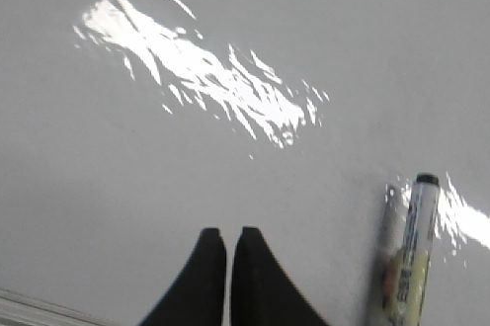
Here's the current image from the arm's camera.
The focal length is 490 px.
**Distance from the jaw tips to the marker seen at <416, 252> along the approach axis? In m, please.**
0.140 meters.

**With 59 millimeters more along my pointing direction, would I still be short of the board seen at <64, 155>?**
Yep.

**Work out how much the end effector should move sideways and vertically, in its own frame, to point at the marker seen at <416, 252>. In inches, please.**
Right: 4.2 inches, down: 3.8 inches.

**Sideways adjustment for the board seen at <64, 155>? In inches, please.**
Left: 2.7 inches.

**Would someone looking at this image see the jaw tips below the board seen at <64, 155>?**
Yep.

